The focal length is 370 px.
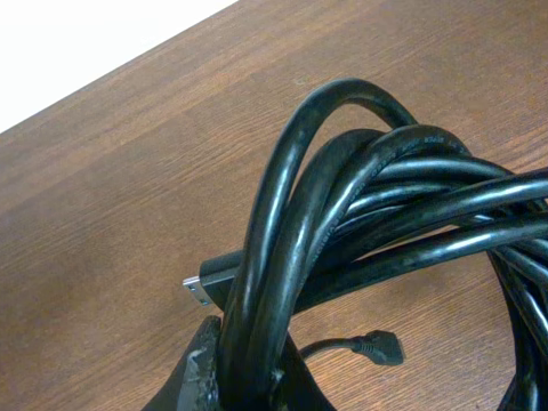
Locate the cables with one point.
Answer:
(376, 228)

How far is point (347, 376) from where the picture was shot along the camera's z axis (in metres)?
0.315

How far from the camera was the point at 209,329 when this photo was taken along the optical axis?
83mm

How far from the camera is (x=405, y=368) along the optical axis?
12.20 inches

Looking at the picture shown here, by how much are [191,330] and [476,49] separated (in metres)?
0.434

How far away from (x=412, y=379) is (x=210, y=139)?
0.324 m

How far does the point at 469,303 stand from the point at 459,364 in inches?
2.02

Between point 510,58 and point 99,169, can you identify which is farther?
point 99,169

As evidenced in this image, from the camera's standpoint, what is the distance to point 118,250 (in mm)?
408

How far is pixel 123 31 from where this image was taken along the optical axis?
505mm

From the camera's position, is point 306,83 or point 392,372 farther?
point 306,83

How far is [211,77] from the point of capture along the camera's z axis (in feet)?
1.615

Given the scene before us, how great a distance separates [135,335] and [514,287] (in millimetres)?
345

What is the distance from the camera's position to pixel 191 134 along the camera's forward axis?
458 mm

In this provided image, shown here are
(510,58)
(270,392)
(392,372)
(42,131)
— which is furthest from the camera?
(42,131)

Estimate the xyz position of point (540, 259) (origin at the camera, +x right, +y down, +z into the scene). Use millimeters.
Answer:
(69, 14, 100)

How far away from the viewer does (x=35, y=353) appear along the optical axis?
37.4 cm

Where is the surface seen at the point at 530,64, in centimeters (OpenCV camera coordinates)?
(27.1, -15.0, 40.8)
